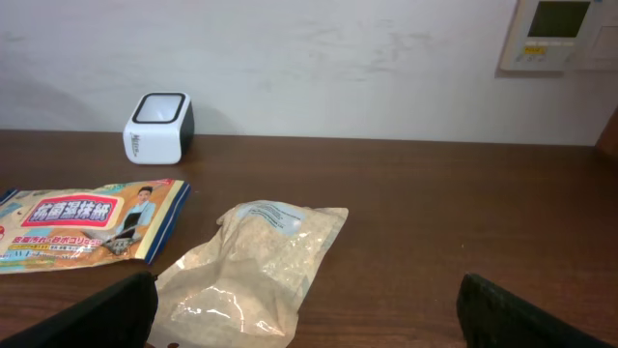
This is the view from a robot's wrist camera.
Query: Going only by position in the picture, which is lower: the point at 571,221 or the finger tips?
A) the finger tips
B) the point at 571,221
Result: A)
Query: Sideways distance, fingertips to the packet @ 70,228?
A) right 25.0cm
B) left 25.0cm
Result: B)
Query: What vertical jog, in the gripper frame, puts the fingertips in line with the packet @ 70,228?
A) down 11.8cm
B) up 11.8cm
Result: A)
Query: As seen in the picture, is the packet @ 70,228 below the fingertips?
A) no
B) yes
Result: A)
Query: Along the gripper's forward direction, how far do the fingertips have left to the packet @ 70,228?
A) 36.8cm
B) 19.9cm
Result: B)
